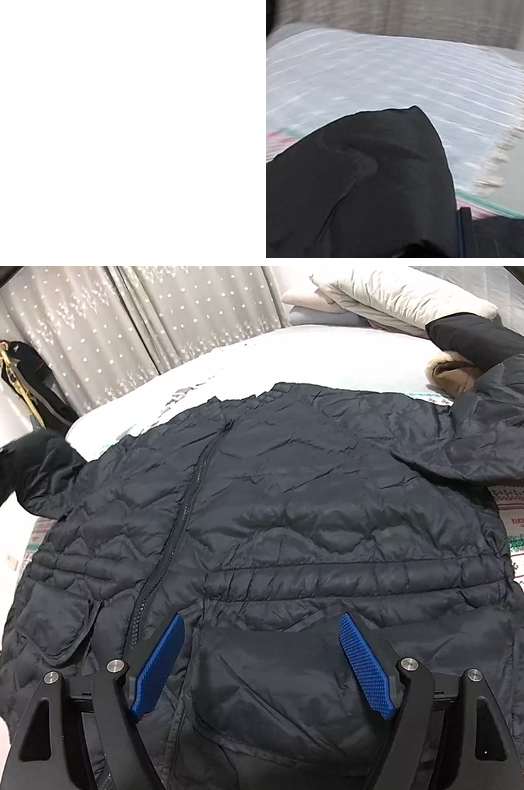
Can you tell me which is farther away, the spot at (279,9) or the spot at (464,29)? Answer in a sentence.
I think the spot at (464,29).
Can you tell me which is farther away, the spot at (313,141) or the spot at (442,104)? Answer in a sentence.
I think the spot at (442,104).
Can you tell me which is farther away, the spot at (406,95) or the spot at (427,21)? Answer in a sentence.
I think the spot at (427,21).
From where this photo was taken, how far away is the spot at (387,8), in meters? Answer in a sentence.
It's about 1.71 meters away.
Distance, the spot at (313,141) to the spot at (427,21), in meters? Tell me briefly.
~1.85 meters
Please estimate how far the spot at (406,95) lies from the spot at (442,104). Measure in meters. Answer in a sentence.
I get 0.08 meters.
